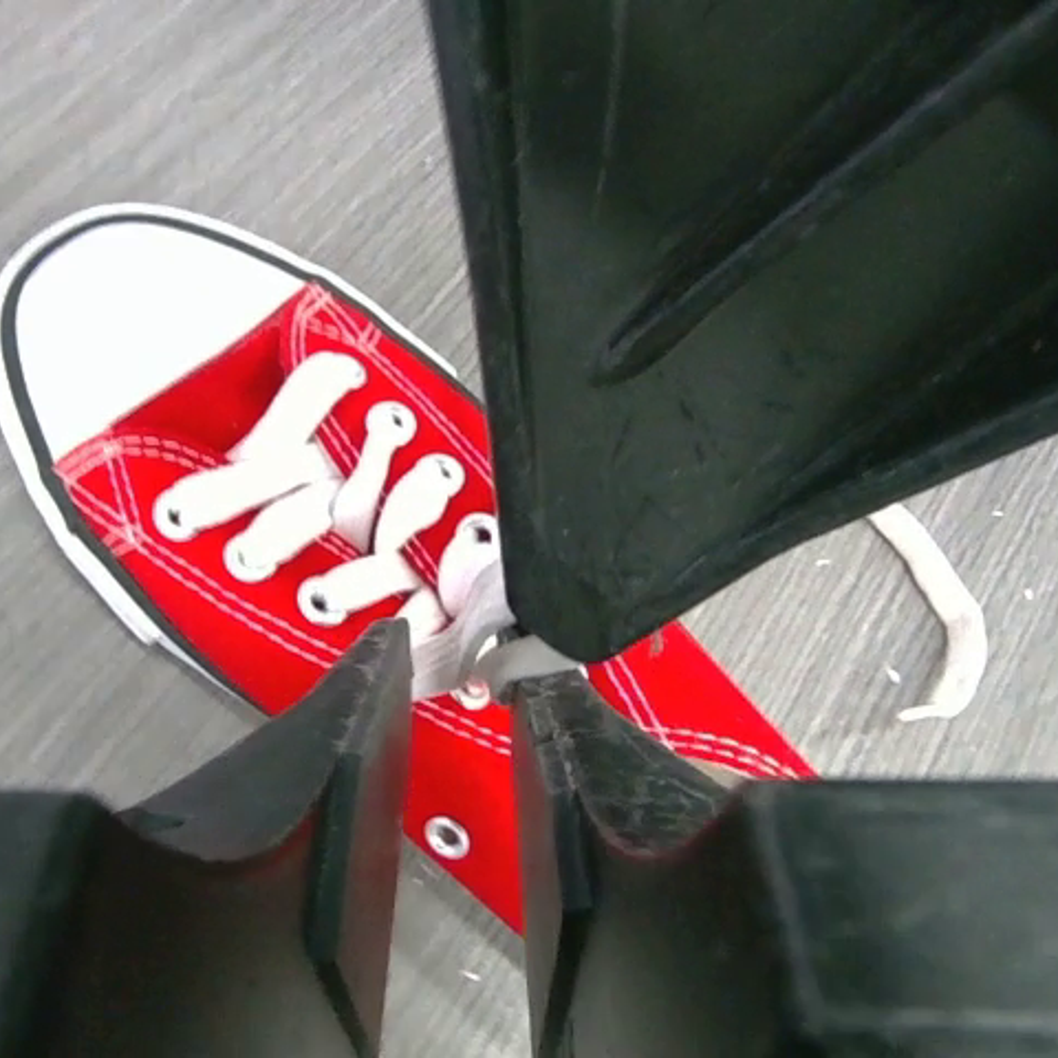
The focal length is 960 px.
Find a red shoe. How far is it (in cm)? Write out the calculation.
Pixel: (243, 428)
Opposite edges: (204, 671), (443, 363)
Size in the image = √((443 − 204)² + (671 − 363)²) = 390 px
True size ≈ 8.5 cm
Depth = focal length × true size ÷ size in the image = 960 × 8.5 ÷ 390 = 20.9 cm
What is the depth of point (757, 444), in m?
0.084
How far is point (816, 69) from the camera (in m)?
0.064
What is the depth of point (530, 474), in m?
0.090
